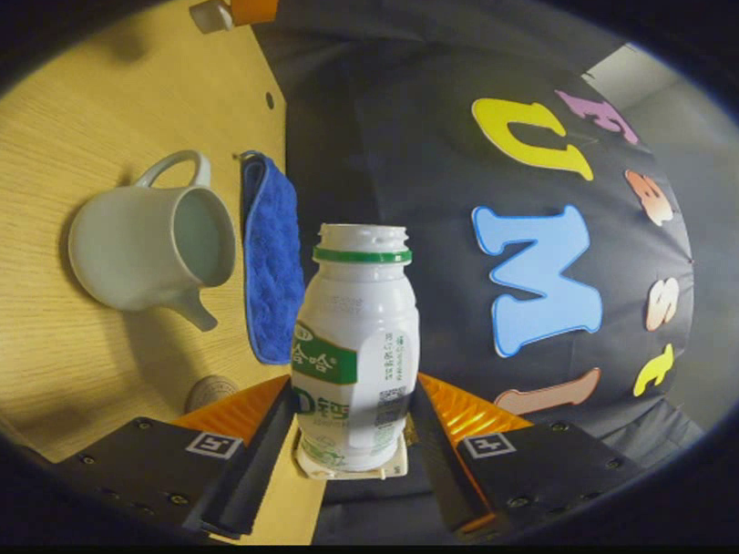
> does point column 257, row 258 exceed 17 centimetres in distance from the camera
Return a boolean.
True
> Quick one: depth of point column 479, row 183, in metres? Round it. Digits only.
0.62
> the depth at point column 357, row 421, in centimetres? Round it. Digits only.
11
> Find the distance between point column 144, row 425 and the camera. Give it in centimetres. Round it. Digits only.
6
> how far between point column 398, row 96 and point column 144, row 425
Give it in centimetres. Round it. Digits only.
86
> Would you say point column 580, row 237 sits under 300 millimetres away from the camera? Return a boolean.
False
